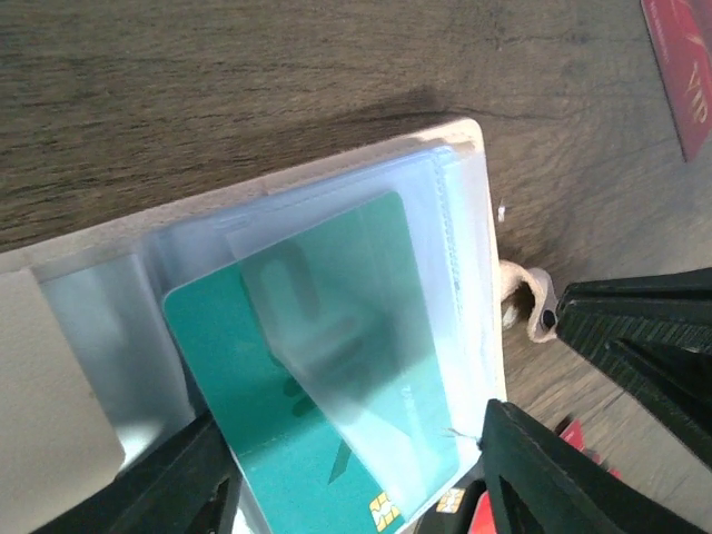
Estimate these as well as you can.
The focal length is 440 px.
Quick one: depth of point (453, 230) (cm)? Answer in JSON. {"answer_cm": 11.5}
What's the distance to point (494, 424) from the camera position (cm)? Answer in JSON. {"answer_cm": 9.3}
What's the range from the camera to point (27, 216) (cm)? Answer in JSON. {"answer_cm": 7.3}
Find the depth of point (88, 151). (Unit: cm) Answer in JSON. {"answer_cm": 7.7}
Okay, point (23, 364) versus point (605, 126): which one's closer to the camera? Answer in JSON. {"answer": "point (23, 364)"}
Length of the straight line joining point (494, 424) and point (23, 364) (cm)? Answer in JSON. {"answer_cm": 8.9}
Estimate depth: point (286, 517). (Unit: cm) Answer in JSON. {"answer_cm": 9.0}
